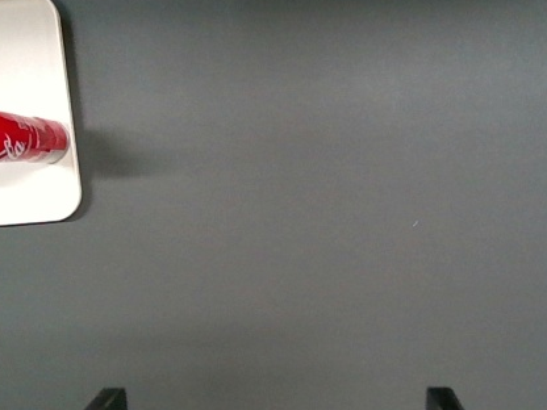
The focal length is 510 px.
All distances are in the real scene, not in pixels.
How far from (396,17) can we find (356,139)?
0.465 ft

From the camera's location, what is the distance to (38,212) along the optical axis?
627 mm

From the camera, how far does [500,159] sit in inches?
22.05

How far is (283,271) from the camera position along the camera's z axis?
1.968 ft

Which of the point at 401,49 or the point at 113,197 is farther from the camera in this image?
the point at 113,197

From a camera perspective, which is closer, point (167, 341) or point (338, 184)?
point (338, 184)

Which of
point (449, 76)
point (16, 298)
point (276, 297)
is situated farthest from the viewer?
point (16, 298)

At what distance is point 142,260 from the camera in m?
0.620

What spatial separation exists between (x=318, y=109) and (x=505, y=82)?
0.210 meters

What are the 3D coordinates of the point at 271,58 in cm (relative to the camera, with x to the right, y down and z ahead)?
(-0.2, -16.7, 58.4)

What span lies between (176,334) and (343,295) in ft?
0.688

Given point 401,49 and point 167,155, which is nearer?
point 401,49

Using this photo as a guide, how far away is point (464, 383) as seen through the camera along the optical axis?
1.912ft

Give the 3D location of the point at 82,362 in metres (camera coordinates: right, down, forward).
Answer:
(-0.239, 0.197, 0.640)

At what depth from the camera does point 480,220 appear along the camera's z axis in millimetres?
567

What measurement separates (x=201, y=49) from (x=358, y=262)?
1.002 ft

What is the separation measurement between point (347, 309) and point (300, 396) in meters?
0.124

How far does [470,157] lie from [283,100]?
222 mm

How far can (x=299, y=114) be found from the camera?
0.584m

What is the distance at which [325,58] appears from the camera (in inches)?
22.69

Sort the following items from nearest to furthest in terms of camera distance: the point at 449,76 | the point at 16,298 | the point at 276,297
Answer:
the point at 449,76 → the point at 276,297 → the point at 16,298

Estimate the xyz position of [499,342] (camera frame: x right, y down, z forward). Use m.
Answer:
(0.265, 0.162, 0.575)

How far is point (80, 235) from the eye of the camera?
628 mm
